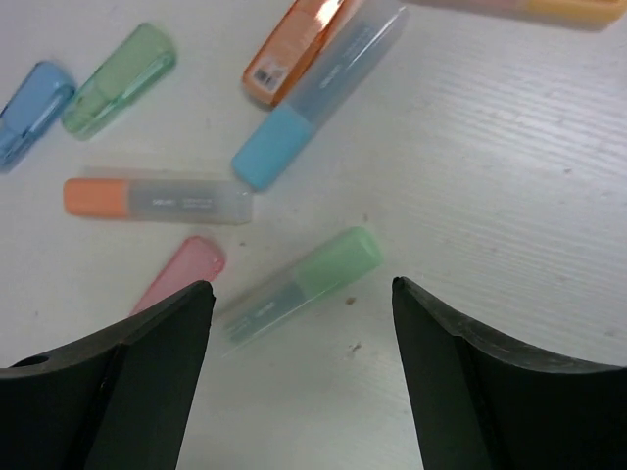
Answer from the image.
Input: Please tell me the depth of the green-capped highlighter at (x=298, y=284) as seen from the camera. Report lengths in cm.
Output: roughly 21.5 centimetres
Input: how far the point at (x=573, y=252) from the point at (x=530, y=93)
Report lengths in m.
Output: roughly 0.080 metres
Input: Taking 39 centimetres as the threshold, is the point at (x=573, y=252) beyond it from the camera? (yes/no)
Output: no
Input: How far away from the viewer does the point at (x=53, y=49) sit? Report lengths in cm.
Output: roughly 24.0 centimetres
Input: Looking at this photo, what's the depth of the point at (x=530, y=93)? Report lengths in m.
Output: roughly 0.185 metres
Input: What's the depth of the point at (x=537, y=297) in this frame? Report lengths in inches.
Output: roughly 7.5 inches
